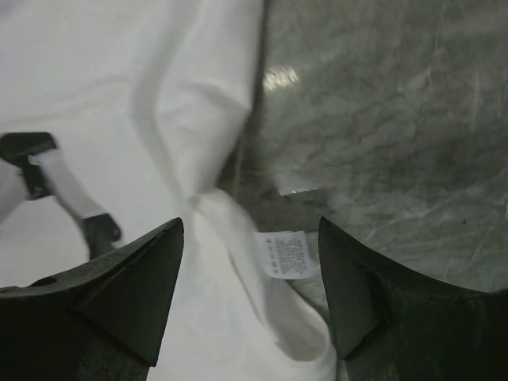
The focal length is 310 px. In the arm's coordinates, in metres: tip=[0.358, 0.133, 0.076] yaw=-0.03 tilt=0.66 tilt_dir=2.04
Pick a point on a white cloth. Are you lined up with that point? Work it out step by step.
White cloth: at (140, 85)
Where the gripper would land if it went straight down: (285, 191)
Gap right in the picture ~ -0.103 m
Gap up in the picture ~ 0.067 m
Picture right, in the arm's axes = (cos(yaw), sin(yaw)) = (cos(-0.03), sin(-0.03)) = (1.000, -0.030)
Picture up, in the arm's axes = (-sin(yaw), cos(yaw)) = (0.030, 1.000)
Move = gap right * picture right + gap up * picture up = -0.103 * (1.000, -0.030) + 0.067 * (0.030, 1.000) = (-0.101, 0.070) m
New position = tip + move = (0.358, 0.133) + (-0.101, 0.070) = (0.257, 0.203) m
Length of the move = sqrt((-0.101)**2 + 0.070**2) = 0.123 m
Lined up (within 0.02 m)? 0.123 >= 0.02, so no
